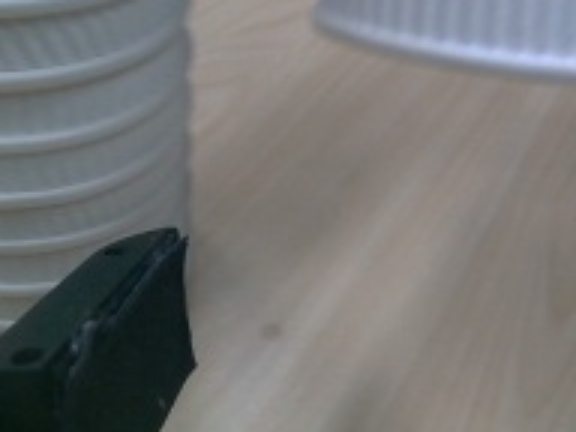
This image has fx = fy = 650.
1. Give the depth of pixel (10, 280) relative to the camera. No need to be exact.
6 inches
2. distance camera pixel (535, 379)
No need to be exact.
8 inches
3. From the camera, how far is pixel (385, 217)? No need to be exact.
10 inches
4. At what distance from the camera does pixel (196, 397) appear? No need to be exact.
7 inches
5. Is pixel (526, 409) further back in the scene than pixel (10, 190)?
yep
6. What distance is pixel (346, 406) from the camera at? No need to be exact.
7 inches
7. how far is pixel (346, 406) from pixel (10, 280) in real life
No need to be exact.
4 inches
